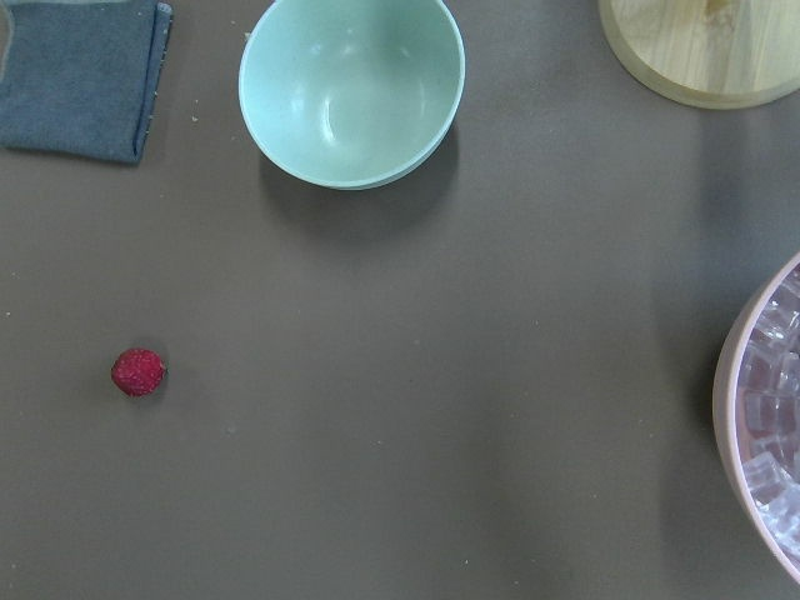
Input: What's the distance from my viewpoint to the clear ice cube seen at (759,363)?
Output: 0.308 m
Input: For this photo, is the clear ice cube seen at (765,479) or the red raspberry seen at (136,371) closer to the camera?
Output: the clear ice cube
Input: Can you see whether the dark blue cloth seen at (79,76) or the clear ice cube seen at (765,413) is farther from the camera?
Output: the dark blue cloth
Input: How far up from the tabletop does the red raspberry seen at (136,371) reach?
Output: 0.032 m
